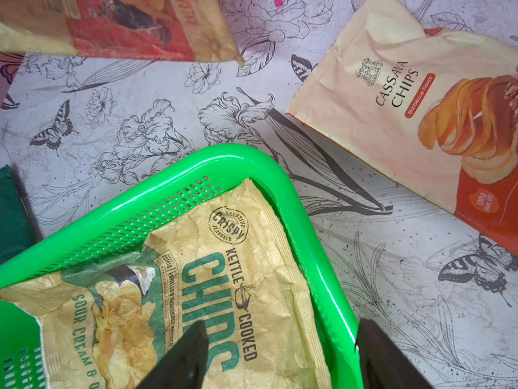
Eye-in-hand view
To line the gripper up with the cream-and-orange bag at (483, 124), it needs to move 0.206 m right.
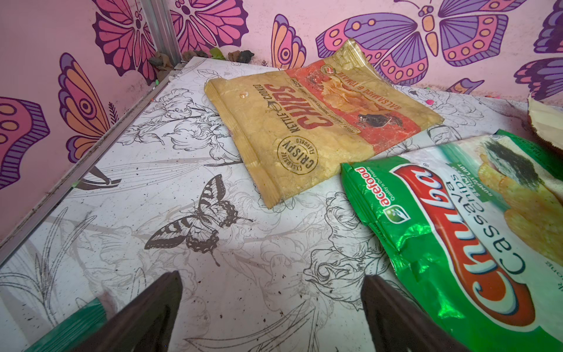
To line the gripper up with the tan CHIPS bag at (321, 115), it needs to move 0.065 m right.
